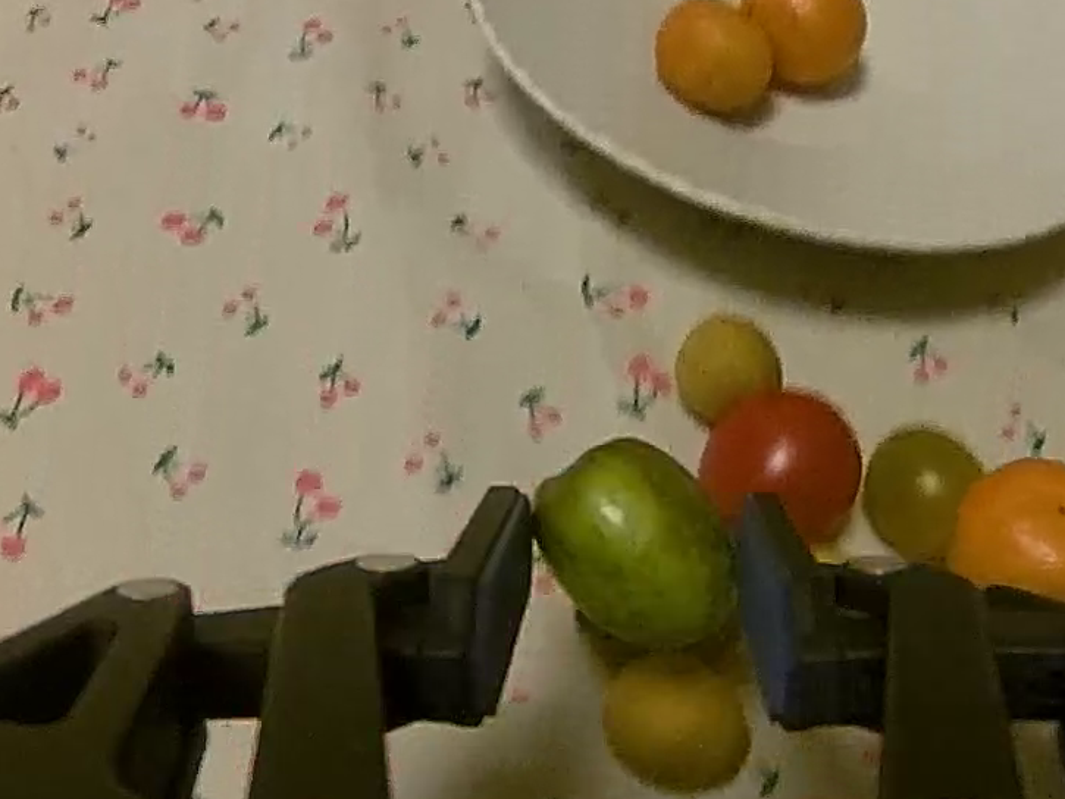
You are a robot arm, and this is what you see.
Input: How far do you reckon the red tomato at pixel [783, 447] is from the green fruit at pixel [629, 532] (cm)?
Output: Best guess: 8.6 cm.
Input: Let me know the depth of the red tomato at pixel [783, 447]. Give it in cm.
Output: It's roughly 23.1 cm from the lens.
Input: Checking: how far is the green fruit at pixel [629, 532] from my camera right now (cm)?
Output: Somewhere near 15.1 cm.
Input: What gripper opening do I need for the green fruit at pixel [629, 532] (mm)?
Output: 25 mm wide.
